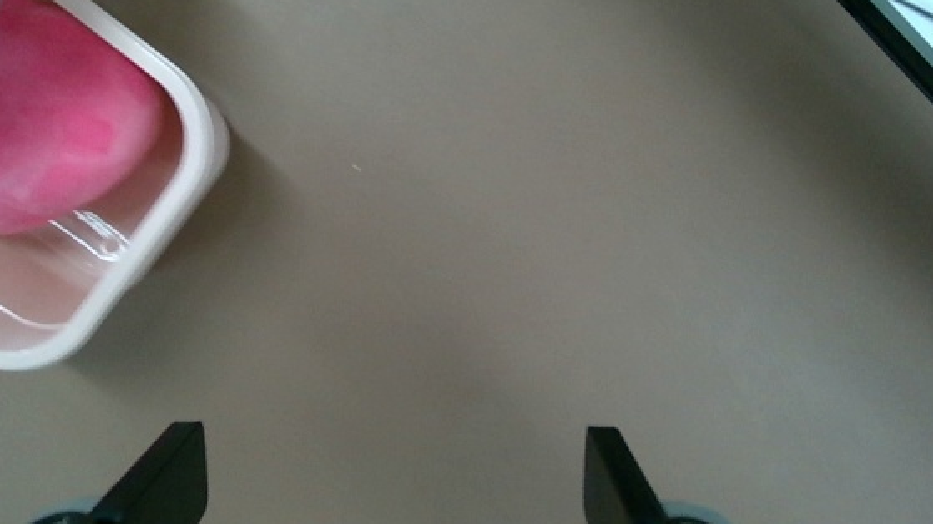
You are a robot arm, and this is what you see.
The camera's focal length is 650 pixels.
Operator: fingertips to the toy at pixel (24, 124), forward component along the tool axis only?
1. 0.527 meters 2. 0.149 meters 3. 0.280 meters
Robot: 3
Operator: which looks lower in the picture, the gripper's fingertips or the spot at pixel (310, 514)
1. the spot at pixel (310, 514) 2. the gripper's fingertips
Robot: 1
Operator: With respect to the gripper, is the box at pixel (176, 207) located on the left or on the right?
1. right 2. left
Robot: 2
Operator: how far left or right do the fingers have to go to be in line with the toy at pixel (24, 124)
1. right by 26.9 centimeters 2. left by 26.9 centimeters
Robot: 2
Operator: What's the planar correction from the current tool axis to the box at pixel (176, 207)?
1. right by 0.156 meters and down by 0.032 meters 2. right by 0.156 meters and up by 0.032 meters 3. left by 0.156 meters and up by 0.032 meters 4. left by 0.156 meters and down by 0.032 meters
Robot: 3
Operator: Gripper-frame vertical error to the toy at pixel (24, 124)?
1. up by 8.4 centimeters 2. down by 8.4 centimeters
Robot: 1
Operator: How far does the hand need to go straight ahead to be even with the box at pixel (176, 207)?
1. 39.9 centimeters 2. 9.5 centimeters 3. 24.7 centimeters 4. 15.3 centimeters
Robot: 3
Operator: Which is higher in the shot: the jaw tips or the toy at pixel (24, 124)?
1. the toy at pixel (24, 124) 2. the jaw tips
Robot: 1
